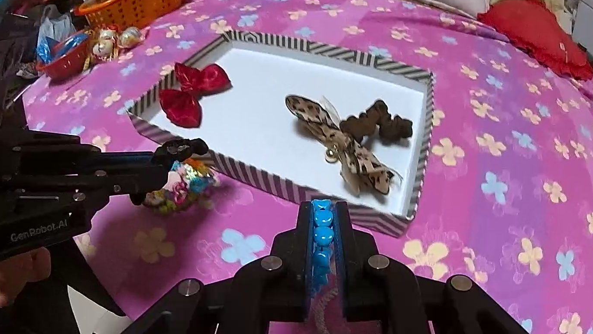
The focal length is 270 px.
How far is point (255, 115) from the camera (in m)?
0.31
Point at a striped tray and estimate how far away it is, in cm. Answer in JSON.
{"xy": [366, 217], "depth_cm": 20.4}
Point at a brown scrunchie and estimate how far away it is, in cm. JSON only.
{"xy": [395, 129], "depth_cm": 26.2}
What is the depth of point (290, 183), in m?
0.21
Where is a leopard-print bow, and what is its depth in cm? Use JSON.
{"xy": [361, 170], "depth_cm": 20.0}
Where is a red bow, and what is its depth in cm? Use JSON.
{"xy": [180, 107], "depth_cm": 30.1}
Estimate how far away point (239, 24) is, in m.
0.49
